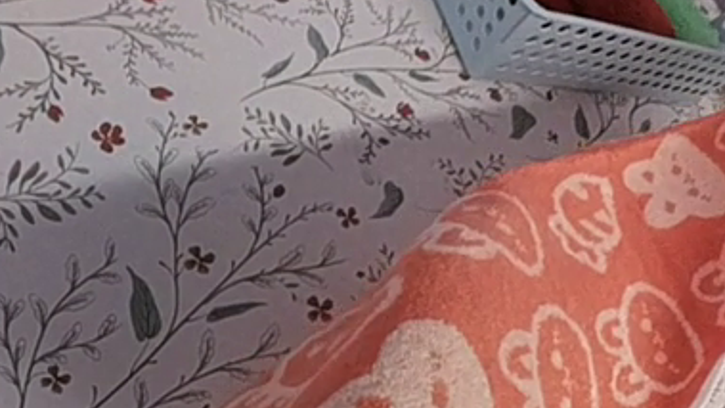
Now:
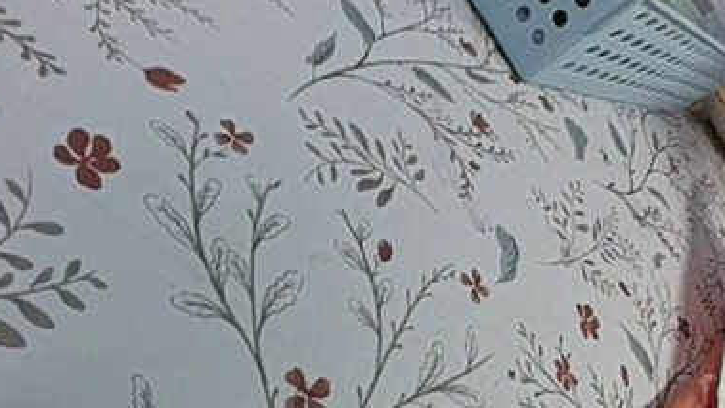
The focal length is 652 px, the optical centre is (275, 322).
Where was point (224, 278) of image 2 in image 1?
[167, 199]
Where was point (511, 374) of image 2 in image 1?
[360, 274]
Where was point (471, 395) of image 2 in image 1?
[318, 280]
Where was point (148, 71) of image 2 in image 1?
[152, 89]
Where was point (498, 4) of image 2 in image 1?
[456, 18]
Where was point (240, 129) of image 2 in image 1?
[200, 120]
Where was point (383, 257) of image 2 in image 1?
[276, 194]
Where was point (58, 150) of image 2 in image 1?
[94, 133]
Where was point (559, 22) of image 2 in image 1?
[488, 32]
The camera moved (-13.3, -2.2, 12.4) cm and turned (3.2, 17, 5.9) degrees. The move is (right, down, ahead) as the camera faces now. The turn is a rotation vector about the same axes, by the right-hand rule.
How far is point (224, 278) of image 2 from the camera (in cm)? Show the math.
In image 1: (167, 199)
Lens distortion: small
With the camera's turn undone = (167, 199) rotated by (-3.2, -17, -5.9) degrees = (-58, 249)
Disparity in x = -58 - 224 = -282 px
Pixels from centre = -58 - 275 = -333 px
Depth = (focal length × move right - pixels from centre × move ahead) / disparity = (652 × (-13.3) - (-333) × 12.4) / (-282) = (-8671.6 - (-4129.2)) / (-282) = -4542.4 / (-282) = 16.1 cm
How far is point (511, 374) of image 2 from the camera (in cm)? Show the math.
In image 1: (360, 274)
Lens distortion: too large to triangulate
Depth ≈ 20.3 cm
